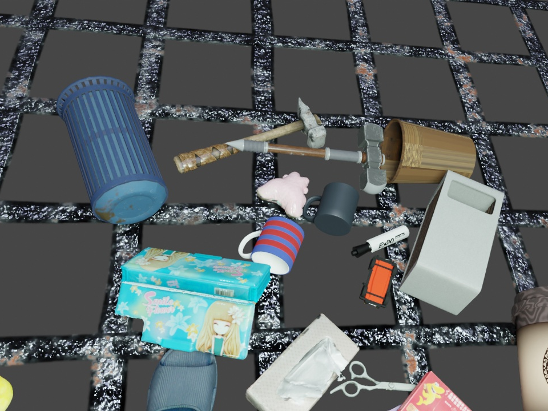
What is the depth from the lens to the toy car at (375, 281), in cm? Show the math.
Edge pixels: (385, 259), (372, 305)
True span across the line of sight ≈ 8.8 cm
Span in pixels = √((385 - 372)² + (305 - 259)²) = 48 px
Focal length ≈ 520 px
Depth = focal length · true span / span in pixels = 520 · 8.8 / 48 = 95.3 cm
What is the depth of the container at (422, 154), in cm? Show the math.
Edge pixels: (380, 149), (475, 149)
True span across the line of sight ≈ 19.7 cm
Span in pixels = 475 - 380 = 95 px
Depth = focal length · true span / span in pixels = 520 · 19.7 / 95 = 107.8 cm
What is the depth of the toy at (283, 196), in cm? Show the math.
Edge pixels: (257, 188), (301, 215)
True span across the line of sight ≈ 10.0 cm
Span in pixels = √((301 - 257)² + (215 - 188)²) = 52 px
Depth = focal length · true span / span in pixels = 520 · 10.0 / 52 = 100.0 cm
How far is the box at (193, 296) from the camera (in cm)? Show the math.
Edge pixels: (121, 267), (265, 289)
True span across the line of sight ≈ 23.2 cm
Span in pixels = √((265 - 121)² + (289 - 267)²) = 146 px
Depth = focal length · true span / span in pixels = 520 · 23.2 / 146 = 82.6 cm
